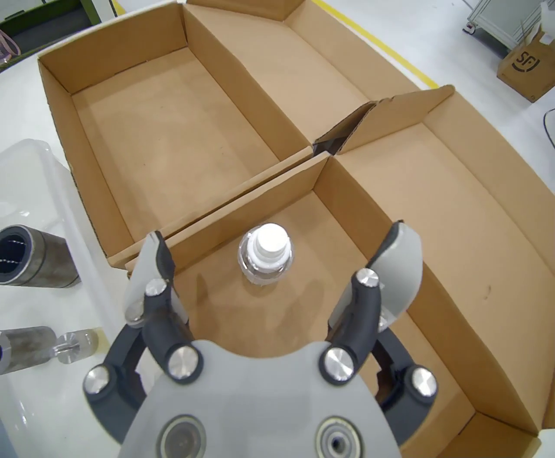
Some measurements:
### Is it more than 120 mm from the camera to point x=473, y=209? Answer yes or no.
yes

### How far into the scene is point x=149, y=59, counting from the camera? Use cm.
32.0 cm

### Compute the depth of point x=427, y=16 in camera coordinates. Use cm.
160.1 cm

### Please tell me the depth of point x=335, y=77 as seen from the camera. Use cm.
33.2 cm

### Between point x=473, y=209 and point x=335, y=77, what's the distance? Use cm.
27.8 cm

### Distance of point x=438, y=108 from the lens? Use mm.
277 mm

